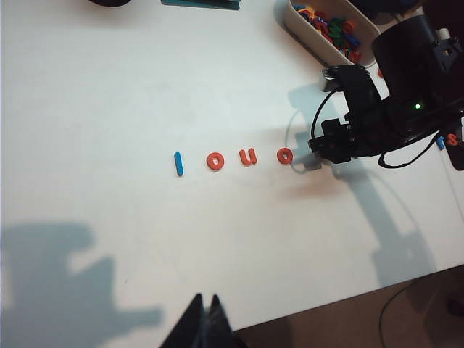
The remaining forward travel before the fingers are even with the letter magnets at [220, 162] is 35 cm.
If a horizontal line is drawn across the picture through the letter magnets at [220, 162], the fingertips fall below it.
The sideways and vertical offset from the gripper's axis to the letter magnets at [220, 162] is 2 cm to the left and 13 cm down.
